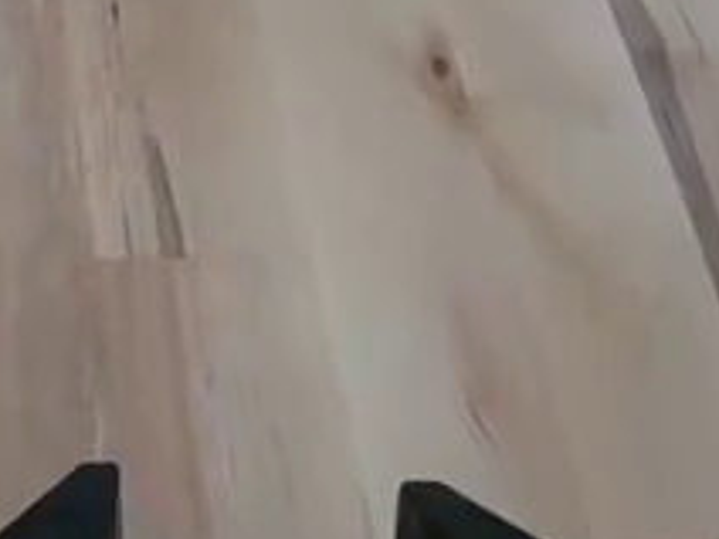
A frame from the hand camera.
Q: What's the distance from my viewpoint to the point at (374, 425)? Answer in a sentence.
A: The estimated depth of the point at (374, 425) from the camera is 0.210 m.
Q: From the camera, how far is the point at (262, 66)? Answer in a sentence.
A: From the viewpoint of this photo, the point at (262, 66) is 0.239 m away.
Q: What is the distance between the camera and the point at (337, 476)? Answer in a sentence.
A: The point at (337, 476) appears at a camera distance of 0.202 m.
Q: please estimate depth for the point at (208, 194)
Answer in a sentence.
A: Seen from the camera, the point at (208, 194) lies at a depth of 0.219 m.
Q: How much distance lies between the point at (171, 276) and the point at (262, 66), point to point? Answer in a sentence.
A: The vector from the point at (171, 276) to the point at (262, 66) has a length of 0.056 m.
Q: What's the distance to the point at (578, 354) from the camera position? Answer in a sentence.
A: From the viewpoint of this photo, the point at (578, 354) is 0.233 m away.
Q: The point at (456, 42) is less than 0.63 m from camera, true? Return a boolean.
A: True
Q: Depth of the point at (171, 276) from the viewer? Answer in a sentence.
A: The depth of the point at (171, 276) is 0.208 m.
